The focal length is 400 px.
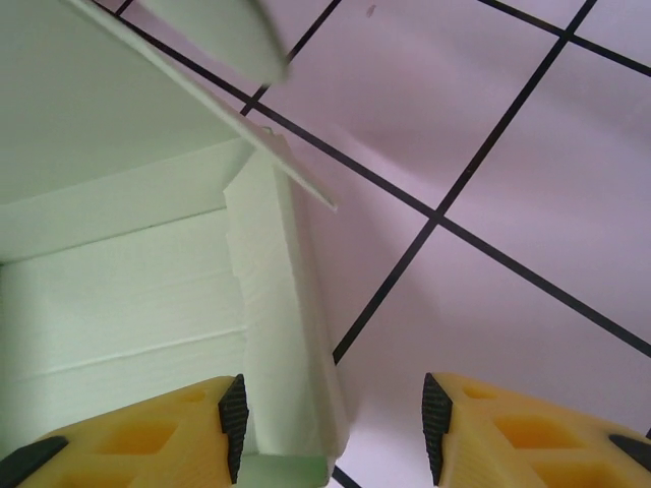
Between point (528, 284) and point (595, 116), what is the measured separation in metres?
0.08

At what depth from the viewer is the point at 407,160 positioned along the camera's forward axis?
0.17m

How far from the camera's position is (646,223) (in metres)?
0.15

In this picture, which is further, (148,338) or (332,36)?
(332,36)

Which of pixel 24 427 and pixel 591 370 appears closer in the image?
pixel 591 370

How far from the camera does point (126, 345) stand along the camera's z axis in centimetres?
16.6

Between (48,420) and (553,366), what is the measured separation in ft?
0.65

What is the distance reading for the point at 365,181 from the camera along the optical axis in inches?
6.65

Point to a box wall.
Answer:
(290, 347)

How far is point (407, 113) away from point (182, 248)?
4.47 inches

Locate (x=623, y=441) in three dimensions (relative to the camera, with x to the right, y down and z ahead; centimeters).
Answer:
(4.5, 2.9, 6.0)

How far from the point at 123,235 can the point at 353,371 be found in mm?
117

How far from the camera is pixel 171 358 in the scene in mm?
162

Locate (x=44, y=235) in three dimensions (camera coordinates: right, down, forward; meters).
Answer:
(-0.120, -0.006, 0.170)

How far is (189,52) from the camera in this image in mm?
199

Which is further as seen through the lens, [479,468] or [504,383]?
[504,383]

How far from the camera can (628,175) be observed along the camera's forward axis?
0.505 feet

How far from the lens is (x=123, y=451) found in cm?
6.8
